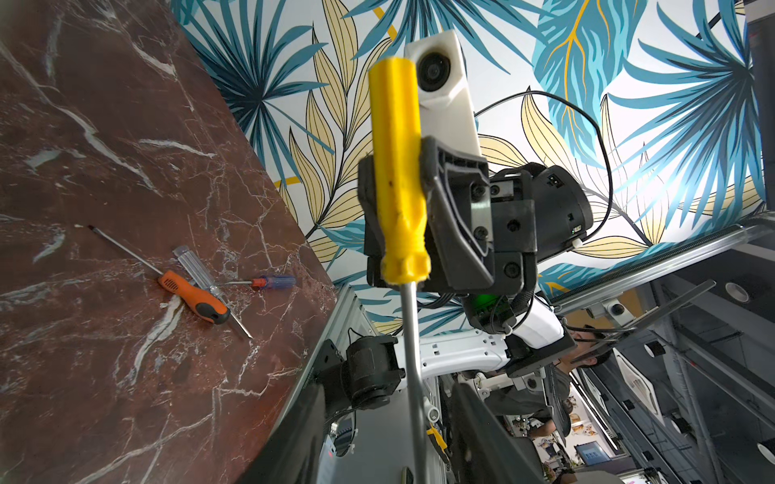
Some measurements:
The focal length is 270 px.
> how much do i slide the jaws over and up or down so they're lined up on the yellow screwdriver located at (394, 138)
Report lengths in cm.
Right: 0.2 cm, up: 7.7 cm.
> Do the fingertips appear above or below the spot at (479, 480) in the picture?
Above.
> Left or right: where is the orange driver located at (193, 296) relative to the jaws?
Left.
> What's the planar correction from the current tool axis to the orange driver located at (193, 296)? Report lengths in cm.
Left: 22.4 cm, down: 10.7 cm.
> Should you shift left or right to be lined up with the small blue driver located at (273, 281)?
Left.
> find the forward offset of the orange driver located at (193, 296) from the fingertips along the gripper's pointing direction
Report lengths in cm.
19.0 cm.
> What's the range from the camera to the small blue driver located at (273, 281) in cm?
44.8 cm.
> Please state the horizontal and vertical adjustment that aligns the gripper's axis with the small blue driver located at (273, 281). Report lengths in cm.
Left: 18.8 cm, down: 17.1 cm.
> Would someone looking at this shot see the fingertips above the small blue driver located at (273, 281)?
No.
